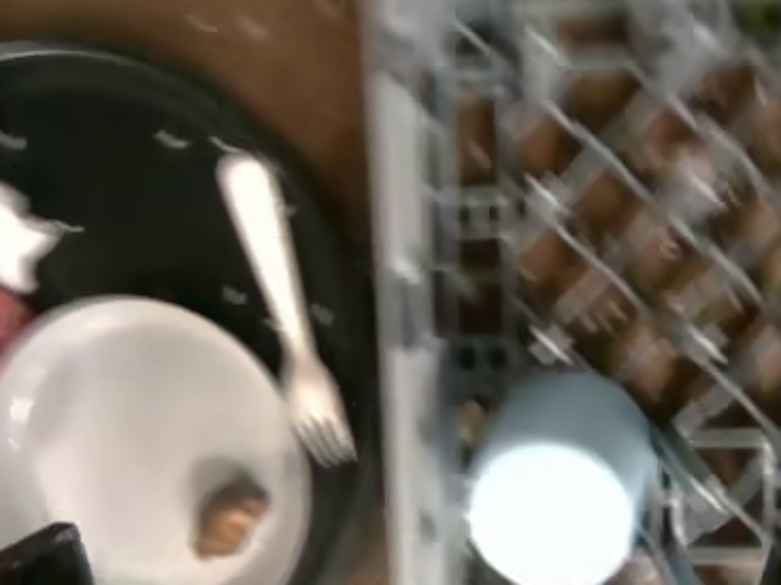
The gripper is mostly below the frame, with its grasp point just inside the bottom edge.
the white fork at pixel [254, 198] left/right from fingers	83 millimetres left
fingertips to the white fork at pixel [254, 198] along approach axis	266 millimetres
